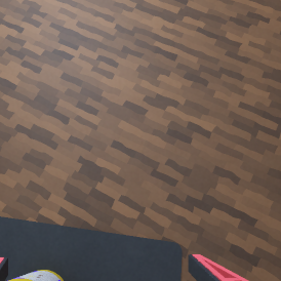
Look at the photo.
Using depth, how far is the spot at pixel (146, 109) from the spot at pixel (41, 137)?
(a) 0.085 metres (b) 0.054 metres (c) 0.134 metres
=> c
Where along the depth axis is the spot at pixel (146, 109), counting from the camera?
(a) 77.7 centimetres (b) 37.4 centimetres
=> b
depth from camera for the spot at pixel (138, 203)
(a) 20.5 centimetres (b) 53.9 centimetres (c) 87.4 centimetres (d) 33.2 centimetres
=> d
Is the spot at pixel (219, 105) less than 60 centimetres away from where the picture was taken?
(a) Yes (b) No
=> a
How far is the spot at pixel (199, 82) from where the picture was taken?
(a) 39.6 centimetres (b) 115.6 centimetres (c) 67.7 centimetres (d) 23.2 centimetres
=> a
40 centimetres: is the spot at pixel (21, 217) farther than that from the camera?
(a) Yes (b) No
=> b
